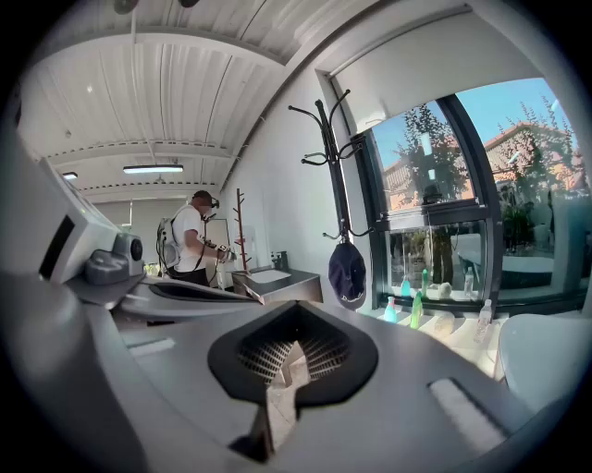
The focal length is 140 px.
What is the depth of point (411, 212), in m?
0.72
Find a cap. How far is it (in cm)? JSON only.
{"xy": [346, 263], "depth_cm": 40.6}
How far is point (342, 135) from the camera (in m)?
0.87
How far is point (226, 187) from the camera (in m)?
3.47
